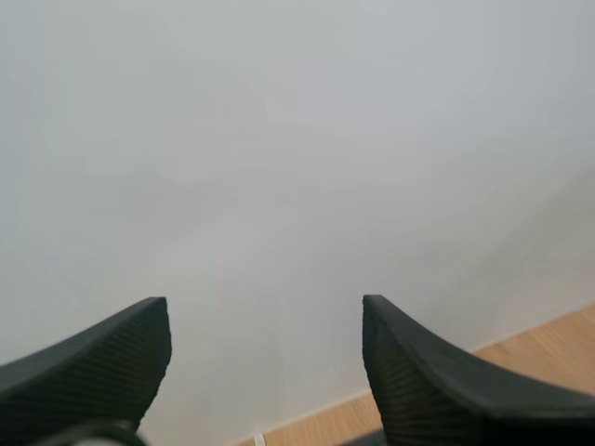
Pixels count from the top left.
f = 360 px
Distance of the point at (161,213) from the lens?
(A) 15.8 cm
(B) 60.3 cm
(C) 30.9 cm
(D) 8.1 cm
(C)
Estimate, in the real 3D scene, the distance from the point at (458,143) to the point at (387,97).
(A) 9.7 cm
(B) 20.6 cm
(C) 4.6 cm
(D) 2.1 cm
(A)
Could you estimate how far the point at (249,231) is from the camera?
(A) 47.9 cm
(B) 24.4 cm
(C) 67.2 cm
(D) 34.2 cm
(D)
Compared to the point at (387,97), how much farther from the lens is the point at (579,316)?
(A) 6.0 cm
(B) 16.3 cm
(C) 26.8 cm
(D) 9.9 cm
(C)
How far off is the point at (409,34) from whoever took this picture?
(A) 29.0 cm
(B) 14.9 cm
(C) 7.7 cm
(A)
